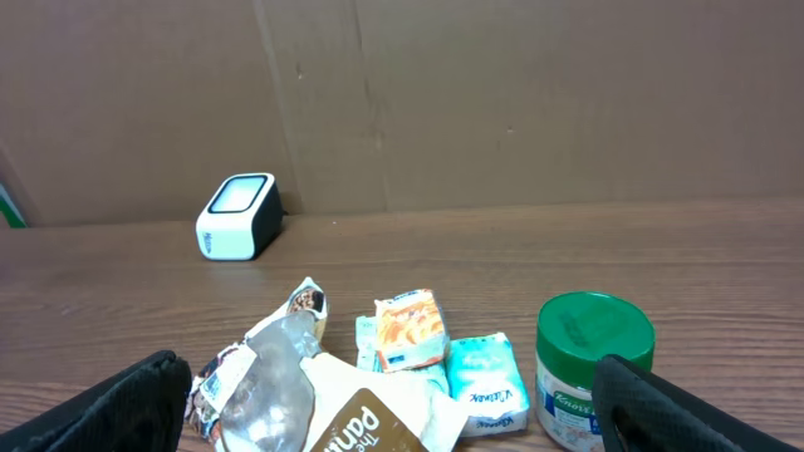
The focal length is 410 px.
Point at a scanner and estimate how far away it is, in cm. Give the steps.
Position in the image: (239, 216)
Edges: (199, 216), (283, 216)
Size in pixels = 283 - 199 = 84 px
Real size: about 11.8 cm
Distance from the camera = focal length * real size / size in pixels = 410 * 11.8 / 84 = 57.6 cm
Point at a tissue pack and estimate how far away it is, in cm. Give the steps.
Position in the image: (489, 384)
Edges: (449, 391), (521, 379)
Size in pixels = sqrt((521 - 449)^2 + (391 - 379)^2) = 73 px
Real size: about 5.0 cm
Distance from the camera = focal length * real size / size in pixels = 410 * 5.0 / 73 = 28.1 cm
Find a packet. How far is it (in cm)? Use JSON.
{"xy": [411, 329], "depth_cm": 30.6}
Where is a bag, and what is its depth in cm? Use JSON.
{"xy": [295, 396], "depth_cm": 26.5}
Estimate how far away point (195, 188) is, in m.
0.73
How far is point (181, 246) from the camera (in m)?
0.64
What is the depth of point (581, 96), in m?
0.53
